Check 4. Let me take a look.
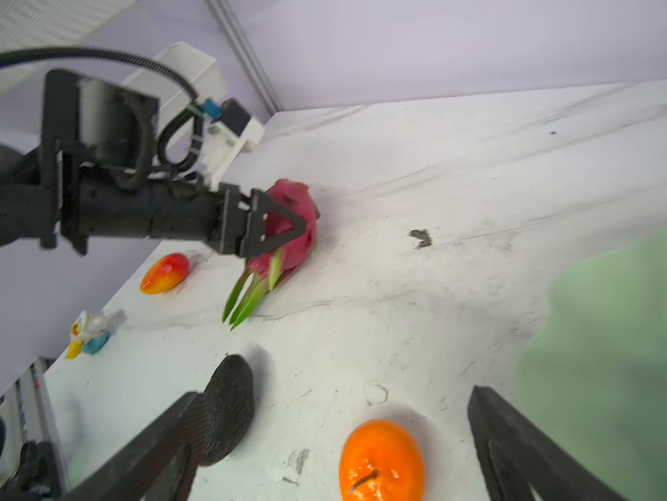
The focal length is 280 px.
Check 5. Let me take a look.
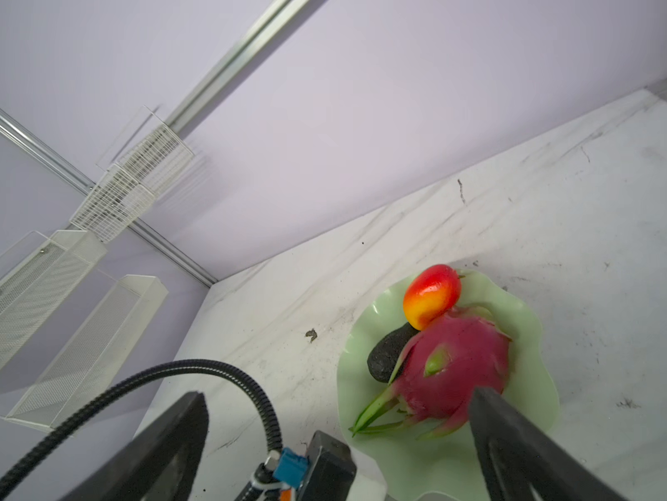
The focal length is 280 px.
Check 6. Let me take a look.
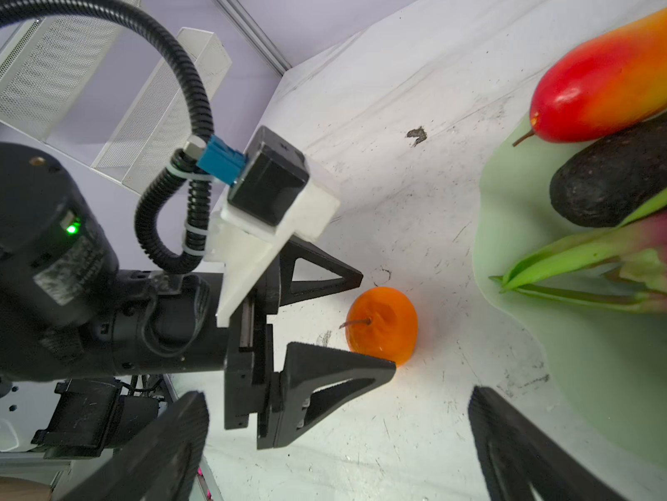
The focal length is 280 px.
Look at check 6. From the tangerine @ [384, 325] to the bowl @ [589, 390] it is 0.121 m.
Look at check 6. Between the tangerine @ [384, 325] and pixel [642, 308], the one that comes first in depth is pixel [642, 308].
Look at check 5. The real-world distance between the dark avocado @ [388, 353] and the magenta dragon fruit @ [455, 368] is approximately 0.093 m.
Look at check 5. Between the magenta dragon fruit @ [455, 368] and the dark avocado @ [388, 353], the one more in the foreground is the magenta dragon fruit.
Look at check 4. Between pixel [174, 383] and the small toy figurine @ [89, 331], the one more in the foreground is pixel [174, 383].
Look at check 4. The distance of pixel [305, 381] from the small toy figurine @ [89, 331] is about 0.392 m.
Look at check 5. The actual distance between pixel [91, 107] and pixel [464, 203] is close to 0.808 m.
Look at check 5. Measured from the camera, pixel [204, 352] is 0.734 m away.
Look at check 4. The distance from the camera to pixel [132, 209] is 0.238 m.
